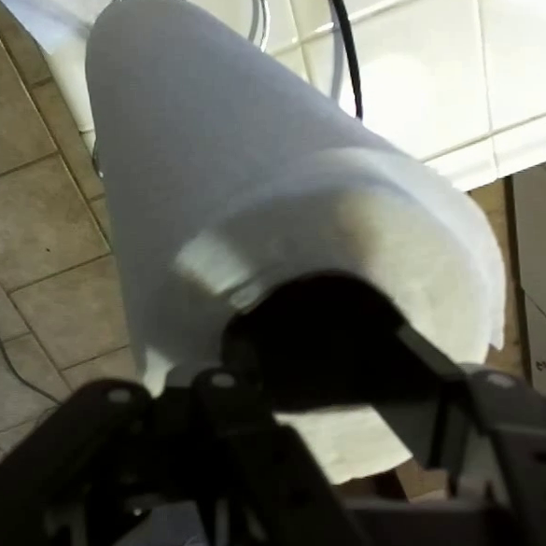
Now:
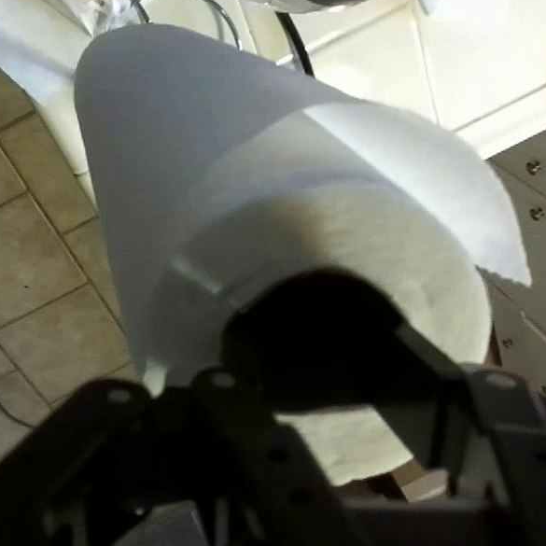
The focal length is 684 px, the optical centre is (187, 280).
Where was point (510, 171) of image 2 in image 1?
out of view
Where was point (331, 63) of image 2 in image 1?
[376, 38]
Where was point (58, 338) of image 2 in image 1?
[75, 305]
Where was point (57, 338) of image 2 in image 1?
[74, 305]
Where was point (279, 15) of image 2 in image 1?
out of view
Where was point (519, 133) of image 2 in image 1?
out of view
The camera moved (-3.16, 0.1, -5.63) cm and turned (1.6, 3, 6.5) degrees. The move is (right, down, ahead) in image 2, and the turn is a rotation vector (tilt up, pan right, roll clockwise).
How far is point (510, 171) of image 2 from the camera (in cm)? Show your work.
Same point in image 1: out of view, so can't triangulate
Depth ~ 155.2 cm
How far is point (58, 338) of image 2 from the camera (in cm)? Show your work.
Same point in image 1: (75, 305)
Lens distortion: small
Corrected for the turn = (75, 305) rotated by (-1.6, -3, -6.5) degrees = (42, 339)
Disparity in x = 42 - 58 = -16 px
Pixels from centre = 42 - 187 = -145 px
Depth = (focal length * move right - pixels from centre * move ahead) / disparity = (684 * (-3.16) - (-145) * (-5.63)) / (-16) = (-2161.44 - 816.35) / (-16) = -2977.79 / (-16) = 186.1 cm
